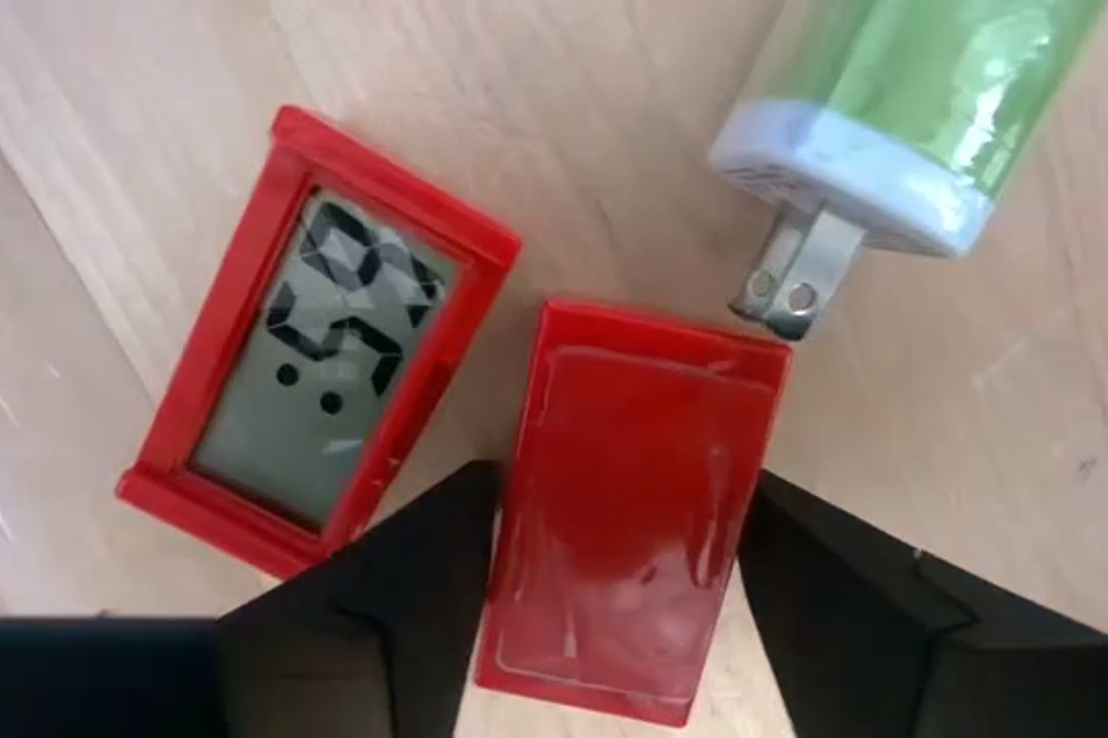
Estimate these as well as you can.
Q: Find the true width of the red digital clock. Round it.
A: 3 centimeters.
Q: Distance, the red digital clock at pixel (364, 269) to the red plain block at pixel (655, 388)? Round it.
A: 4 centimeters.
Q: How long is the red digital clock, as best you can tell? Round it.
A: 6 centimeters.
